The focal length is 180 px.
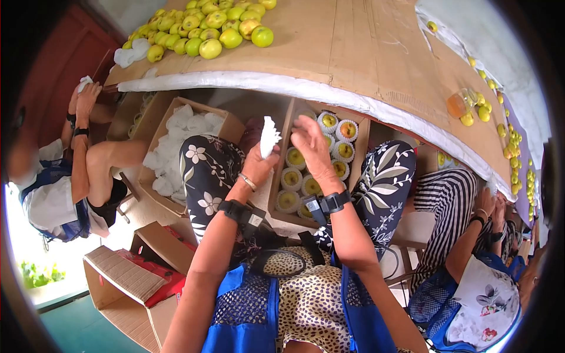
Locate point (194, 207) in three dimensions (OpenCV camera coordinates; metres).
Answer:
(-0.178, 0.051, 0.342)

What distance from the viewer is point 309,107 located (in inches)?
24.62

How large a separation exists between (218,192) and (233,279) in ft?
0.580

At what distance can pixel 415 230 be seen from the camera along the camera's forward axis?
0.705 metres

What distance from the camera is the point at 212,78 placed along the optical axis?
0.389 metres

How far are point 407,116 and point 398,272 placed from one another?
2.389 ft

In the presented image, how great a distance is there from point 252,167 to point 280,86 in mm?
207

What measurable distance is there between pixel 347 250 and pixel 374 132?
2.332 ft

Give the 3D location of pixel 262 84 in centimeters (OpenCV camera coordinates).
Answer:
(-4.3, -23.8, 38.9)

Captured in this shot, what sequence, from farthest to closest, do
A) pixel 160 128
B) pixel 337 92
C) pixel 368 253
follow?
pixel 160 128 > pixel 337 92 > pixel 368 253

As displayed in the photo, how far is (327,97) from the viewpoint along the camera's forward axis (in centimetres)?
37.7

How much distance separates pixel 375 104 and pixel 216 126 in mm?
565

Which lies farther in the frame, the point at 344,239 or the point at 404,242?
the point at 404,242

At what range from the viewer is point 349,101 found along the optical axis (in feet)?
1.215

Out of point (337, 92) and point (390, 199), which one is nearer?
point (390, 199)

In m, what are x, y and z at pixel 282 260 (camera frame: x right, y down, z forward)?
(0.003, 0.151, 0.330)

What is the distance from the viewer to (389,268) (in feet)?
2.336

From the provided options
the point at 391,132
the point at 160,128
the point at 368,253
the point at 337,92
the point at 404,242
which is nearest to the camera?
the point at 368,253

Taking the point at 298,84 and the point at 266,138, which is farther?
the point at 298,84

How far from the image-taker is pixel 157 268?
50.1 centimetres

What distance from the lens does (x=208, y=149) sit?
13.49 inches

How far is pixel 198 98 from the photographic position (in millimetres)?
817

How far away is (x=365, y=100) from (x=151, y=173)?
765 mm
